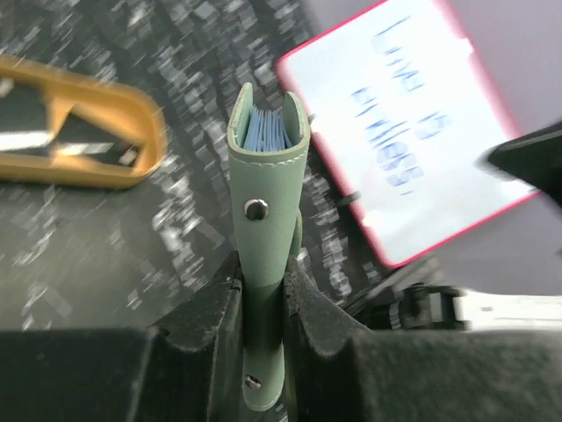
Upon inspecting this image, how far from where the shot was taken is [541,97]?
65.0cm

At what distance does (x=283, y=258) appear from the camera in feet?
0.359

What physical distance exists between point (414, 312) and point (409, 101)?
13.87 inches

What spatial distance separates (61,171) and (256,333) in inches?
12.33

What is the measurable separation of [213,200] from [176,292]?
0.133 m

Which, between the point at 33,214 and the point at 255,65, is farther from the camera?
the point at 255,65

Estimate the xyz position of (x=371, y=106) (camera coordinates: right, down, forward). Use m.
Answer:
(0.156, -0.179, 0.658)

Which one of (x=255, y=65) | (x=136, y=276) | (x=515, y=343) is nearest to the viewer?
(x=515, y=343)

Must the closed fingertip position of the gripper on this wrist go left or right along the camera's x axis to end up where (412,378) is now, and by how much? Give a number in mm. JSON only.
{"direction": "right", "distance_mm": 18}

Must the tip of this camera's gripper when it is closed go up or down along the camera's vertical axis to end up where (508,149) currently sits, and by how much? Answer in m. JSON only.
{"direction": "up", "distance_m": 0.055}

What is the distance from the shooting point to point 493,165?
230mm

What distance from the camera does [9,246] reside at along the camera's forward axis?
327 mm

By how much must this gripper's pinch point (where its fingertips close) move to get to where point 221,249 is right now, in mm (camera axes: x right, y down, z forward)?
(-68, 29, 331)

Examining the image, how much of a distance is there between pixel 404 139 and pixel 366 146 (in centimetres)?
6.5

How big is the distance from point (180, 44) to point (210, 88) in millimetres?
75

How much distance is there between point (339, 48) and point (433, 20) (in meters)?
0.165

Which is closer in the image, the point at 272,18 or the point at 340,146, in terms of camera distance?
the point at 340,146

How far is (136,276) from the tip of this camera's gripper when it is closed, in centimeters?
29.0

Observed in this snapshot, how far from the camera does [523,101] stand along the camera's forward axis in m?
0.667

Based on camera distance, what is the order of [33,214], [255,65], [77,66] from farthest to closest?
[255,65] > [77,66] > [33,214]

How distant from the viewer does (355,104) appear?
65.9 cm

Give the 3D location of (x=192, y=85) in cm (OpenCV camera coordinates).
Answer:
(-12.6, -17.9, 53.9)

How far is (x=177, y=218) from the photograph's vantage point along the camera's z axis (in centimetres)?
45.3

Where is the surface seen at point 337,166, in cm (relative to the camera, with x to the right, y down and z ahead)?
(9.8, -7.7, 66.4)

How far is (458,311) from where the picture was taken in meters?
0.515

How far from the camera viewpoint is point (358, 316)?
60.8 cm
